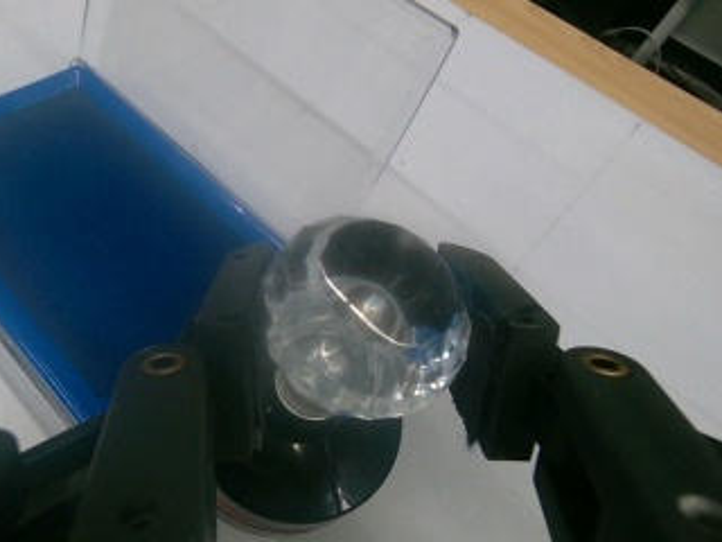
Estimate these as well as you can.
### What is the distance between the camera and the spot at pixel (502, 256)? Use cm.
~21 centimeters

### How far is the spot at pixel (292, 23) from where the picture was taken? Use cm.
~27 centimeters

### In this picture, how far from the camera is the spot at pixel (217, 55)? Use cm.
~24 centimeters

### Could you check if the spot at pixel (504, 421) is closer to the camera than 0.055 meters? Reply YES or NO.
NO

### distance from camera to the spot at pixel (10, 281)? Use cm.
~14 centimeters

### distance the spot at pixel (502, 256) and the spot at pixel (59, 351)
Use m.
~0.17 meters

